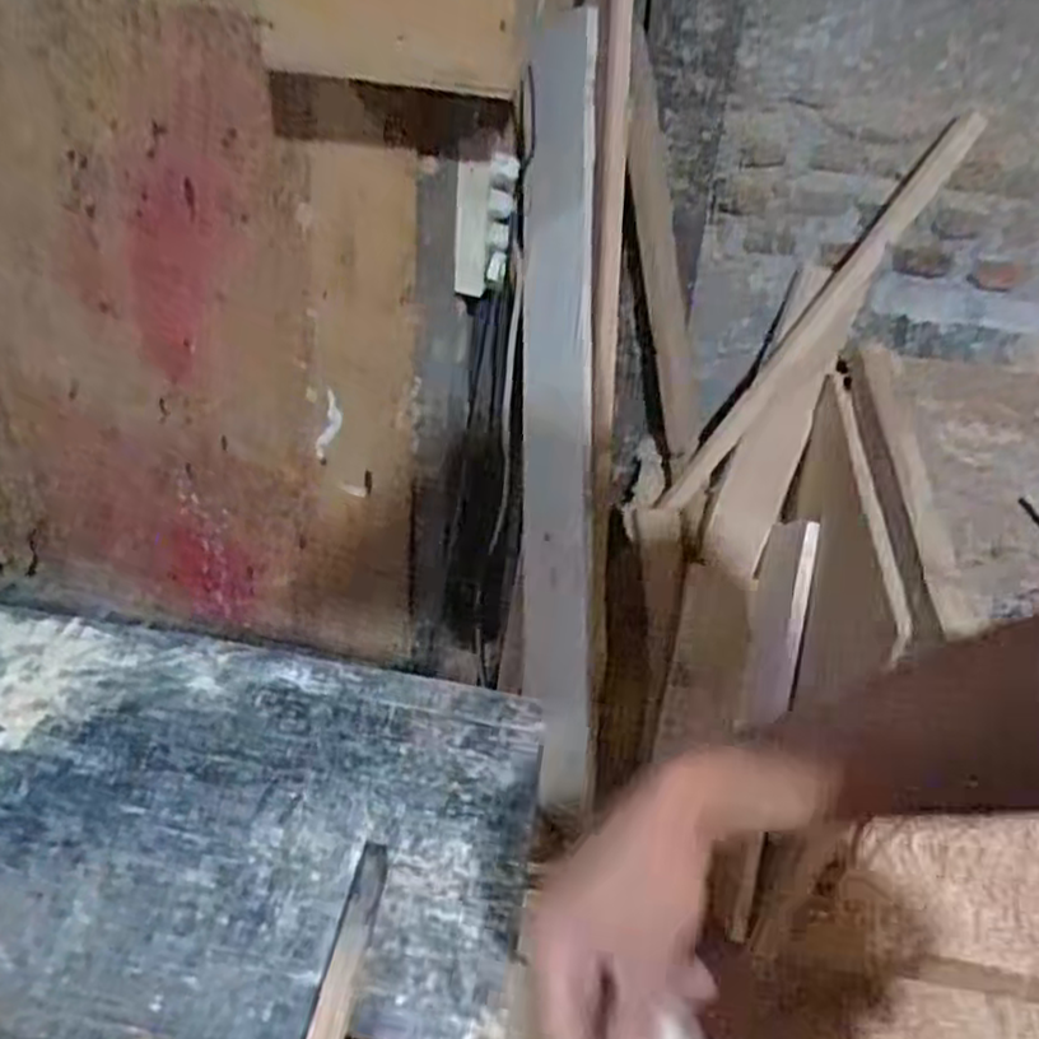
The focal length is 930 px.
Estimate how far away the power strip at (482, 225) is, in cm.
118.7
